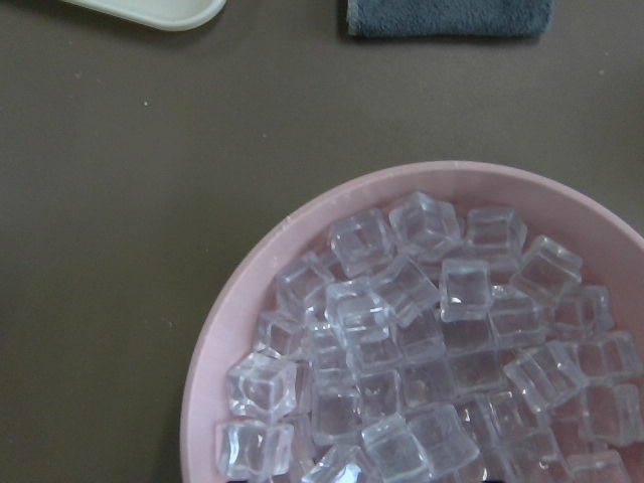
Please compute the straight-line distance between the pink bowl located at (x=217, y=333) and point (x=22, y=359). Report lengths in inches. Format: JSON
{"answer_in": 7}
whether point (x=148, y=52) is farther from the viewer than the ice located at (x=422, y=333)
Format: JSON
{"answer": true}
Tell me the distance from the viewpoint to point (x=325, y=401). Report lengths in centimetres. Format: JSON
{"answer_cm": 21}
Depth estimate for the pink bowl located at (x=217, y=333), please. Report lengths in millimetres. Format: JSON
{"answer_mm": 175}
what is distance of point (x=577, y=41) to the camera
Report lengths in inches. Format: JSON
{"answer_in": 11}
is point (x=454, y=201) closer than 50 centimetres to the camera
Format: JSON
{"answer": true}
